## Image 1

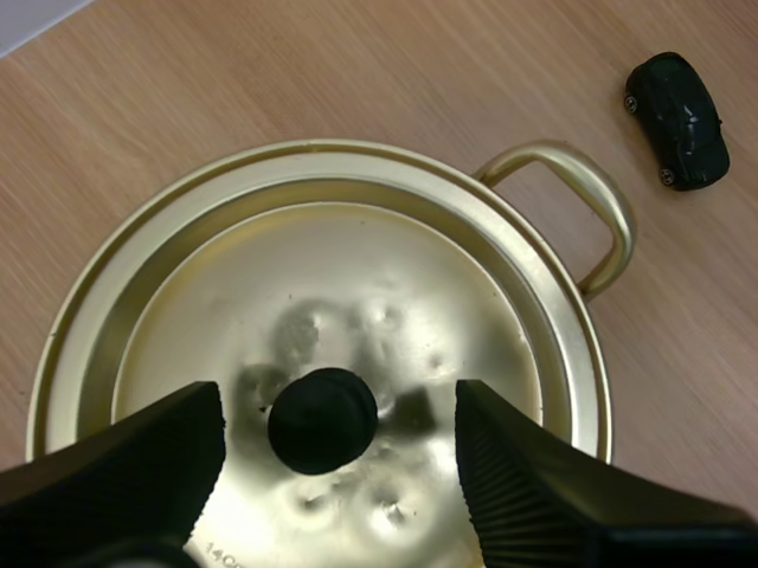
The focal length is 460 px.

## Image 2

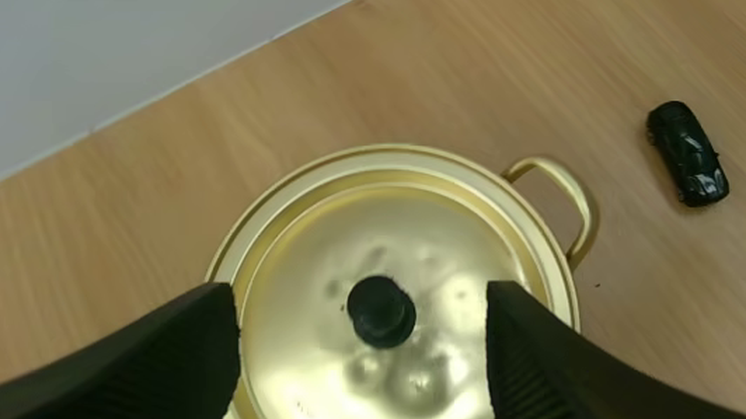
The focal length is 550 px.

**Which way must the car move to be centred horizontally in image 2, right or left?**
left

